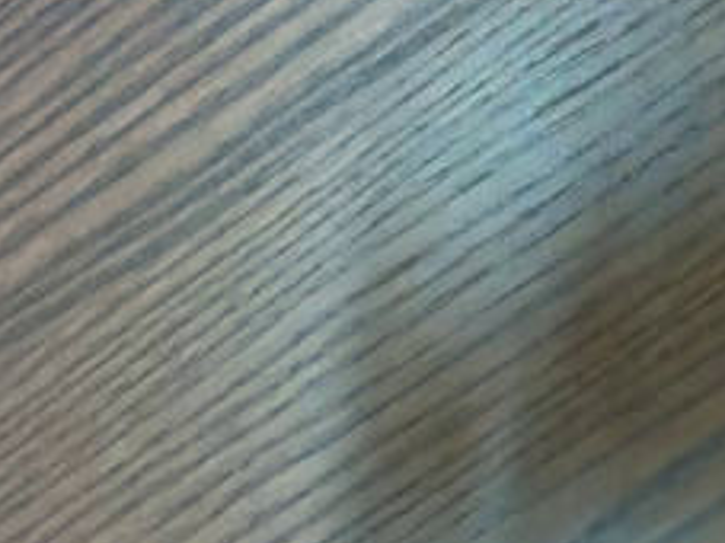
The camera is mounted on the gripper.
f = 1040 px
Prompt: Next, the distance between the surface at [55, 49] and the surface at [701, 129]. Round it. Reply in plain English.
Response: The real-world distance between the surface at [55, 49] and the surface at [701, 129] is approximately 11 cm.

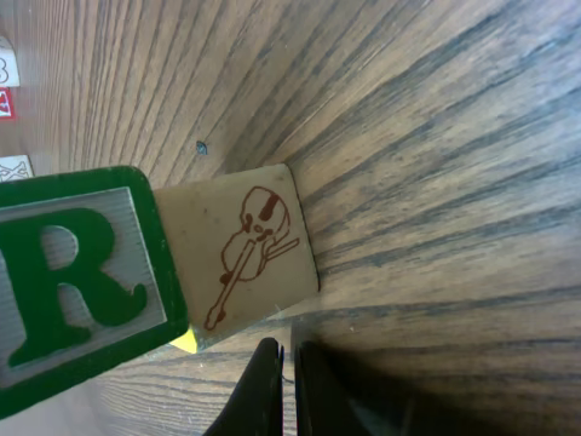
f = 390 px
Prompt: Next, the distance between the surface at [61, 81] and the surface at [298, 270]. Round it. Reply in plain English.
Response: The real-world distance between the surface at [61, 81] and the surface at [298, 270] is approximately 20 cm.

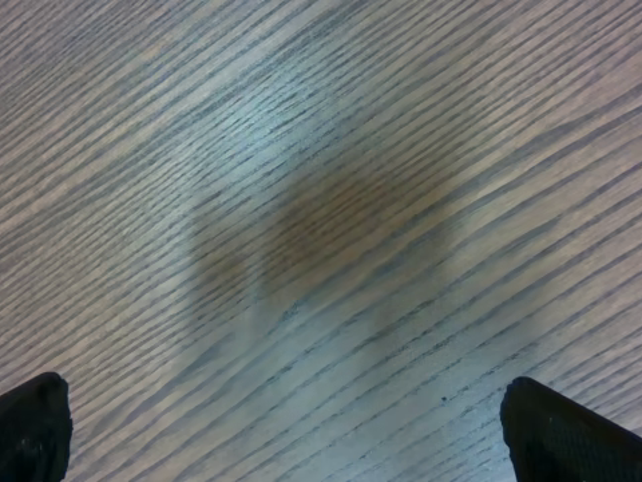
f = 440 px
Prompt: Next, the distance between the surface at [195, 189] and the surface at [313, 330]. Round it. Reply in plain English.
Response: The real-world distance between the surface at [195, 189] and the surface at [313, 330] is approximately 8 cm.

